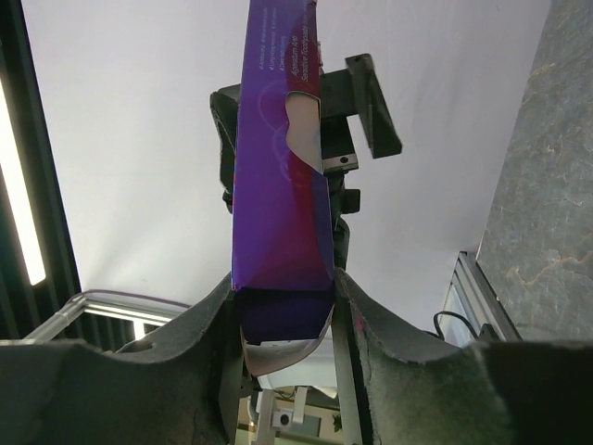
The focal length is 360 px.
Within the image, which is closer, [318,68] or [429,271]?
[318,68]

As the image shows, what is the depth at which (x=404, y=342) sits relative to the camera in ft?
0.240

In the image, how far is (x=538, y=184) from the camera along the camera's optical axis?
18.44 inches

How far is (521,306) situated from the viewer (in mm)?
474

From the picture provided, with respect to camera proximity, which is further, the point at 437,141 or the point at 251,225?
the point at 437,141

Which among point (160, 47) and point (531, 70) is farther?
point (160, 47)

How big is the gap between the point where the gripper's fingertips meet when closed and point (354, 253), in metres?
0.660

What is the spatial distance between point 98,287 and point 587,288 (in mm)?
1030

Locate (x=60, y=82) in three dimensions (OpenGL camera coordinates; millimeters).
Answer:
(-494, 298, -755)

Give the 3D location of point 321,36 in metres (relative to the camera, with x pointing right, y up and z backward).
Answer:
(0.046, 0.331, -0.638)

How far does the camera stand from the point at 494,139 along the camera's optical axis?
64.7 cm

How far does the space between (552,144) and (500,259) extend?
0.188 metres

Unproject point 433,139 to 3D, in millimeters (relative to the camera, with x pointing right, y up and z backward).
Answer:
(256, 155, -669)

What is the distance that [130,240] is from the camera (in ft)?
2.918

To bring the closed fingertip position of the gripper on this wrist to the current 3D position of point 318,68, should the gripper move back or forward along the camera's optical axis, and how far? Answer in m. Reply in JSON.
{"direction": "forward", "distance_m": 0.026}

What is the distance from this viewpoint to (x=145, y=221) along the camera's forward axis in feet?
2.815

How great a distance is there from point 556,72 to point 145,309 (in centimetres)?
97.0

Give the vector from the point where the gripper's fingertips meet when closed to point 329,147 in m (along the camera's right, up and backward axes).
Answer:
(0.030, 0.081, -0.142)

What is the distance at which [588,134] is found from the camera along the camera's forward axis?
15.00 inches

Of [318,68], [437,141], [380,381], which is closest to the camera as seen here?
[380,381]

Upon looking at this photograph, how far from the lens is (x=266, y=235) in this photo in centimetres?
12.6

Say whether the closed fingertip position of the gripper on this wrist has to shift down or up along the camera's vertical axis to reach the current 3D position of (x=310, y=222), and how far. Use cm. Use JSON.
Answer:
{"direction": "up", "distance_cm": 2.1}

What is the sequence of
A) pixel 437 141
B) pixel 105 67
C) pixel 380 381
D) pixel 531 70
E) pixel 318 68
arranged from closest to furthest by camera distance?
pixel 380 381 < pixel 318 68 < pixel 531 70 < pixel 437 141 < pixel 105 67

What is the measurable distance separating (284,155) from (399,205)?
2.060 ft

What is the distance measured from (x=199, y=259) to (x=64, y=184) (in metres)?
0.369

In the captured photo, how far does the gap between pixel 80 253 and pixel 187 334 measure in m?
1.009

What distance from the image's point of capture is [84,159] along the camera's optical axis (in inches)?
32.32
